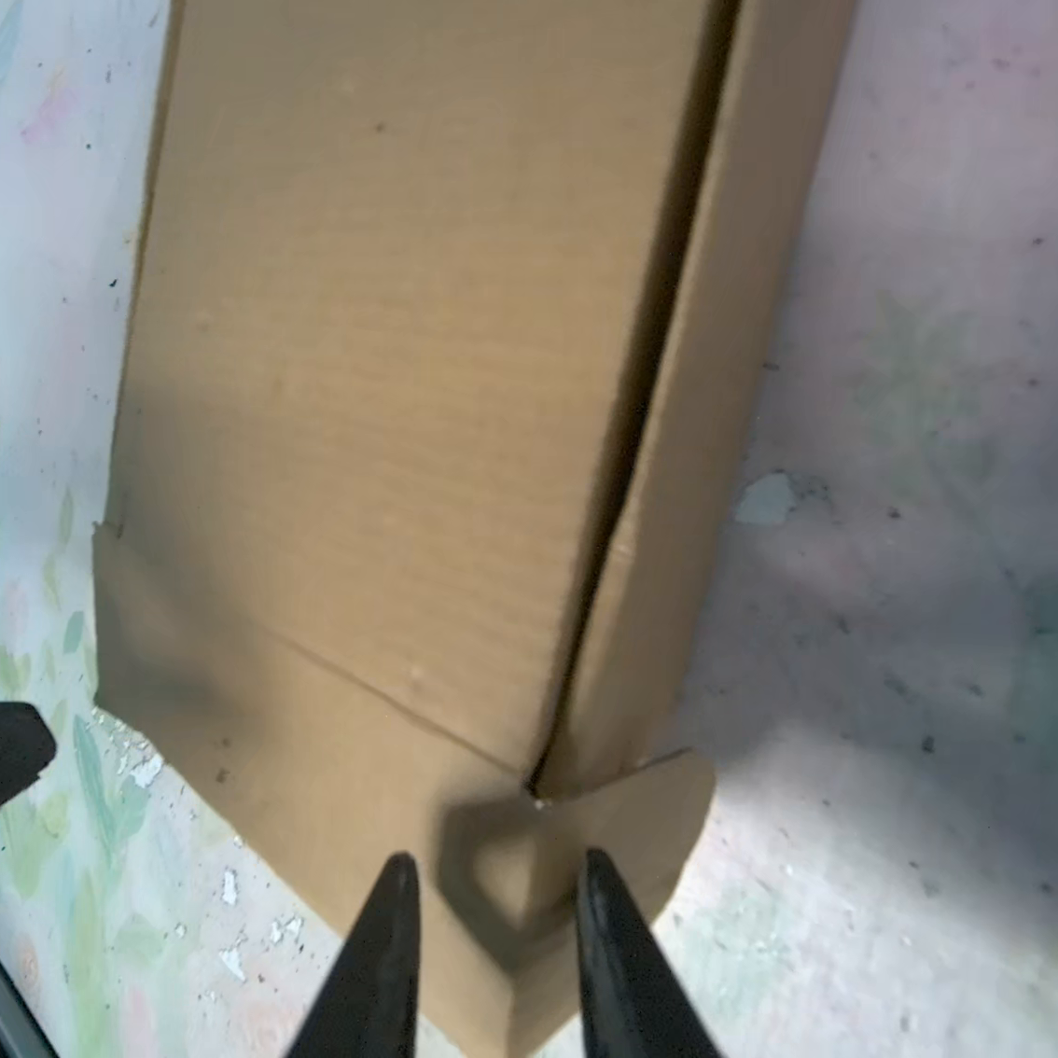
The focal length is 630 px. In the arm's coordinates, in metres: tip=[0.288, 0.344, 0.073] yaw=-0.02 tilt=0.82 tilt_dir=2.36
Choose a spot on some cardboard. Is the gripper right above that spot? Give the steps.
Cardboard: pixel (488, 158)
Going straight down, the gripper lands at: (481, 886)
Gap right in the picture ≈ 0.004 m
Gap up in the picture ≈ 0.104 m
Picture right, in the arm's axes = (cos(yaw), sin(yaw)) = (cos(-0.02), sin(-0.02)) = (1.000, -0.020)
Picture up, in the arm's axes = (-sin(yaw), cos(yaw)) = (0.020, 1.000)
Move = gap right × picture right + gap up × picture up = 0.004 × (1.000, -0.020) + 0.104 × (0.020, 1.000) = (0.006, 0.104) m
Target = tip + move = (0.288, 0.344) + (0.006, 0.104) = (0.294, 0.448) m
Length of the move = √(0.006² + 0.104²) = 0.104 m
Lined up (within 0.02 m)? 0.104 ≥ 0.02, so no
